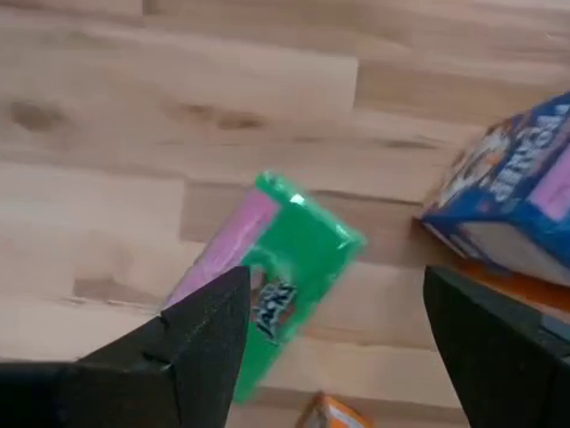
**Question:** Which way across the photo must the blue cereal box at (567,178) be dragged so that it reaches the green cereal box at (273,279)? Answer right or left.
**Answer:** left

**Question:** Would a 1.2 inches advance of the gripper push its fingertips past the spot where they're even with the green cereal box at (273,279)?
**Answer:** yes

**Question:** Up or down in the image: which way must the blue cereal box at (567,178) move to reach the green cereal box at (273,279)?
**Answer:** down

